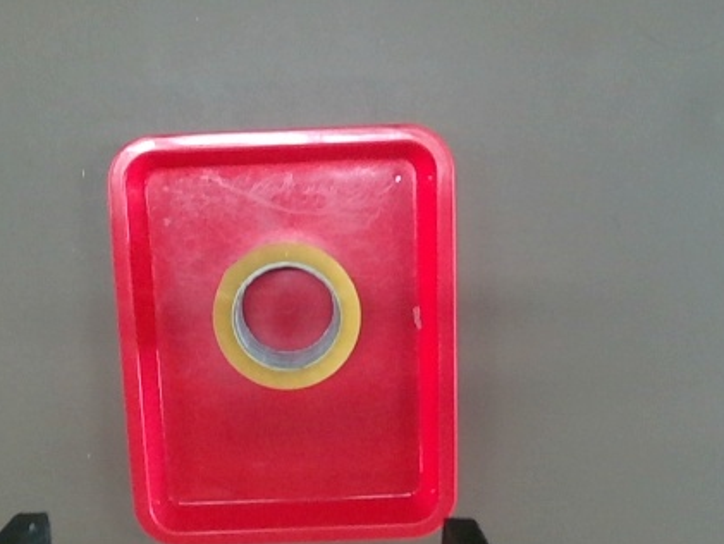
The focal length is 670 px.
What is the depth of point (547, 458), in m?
0.569
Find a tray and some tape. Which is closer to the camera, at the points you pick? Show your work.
Tray: pixel (172, 445), depth ~ 56.9 cm
Tape: pixel (233, 327), depth ~ 51.4 cm
Compare the depths: 51.4 < 56.9
Answer: tape
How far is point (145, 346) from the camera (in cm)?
54.3
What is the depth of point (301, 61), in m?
0.525
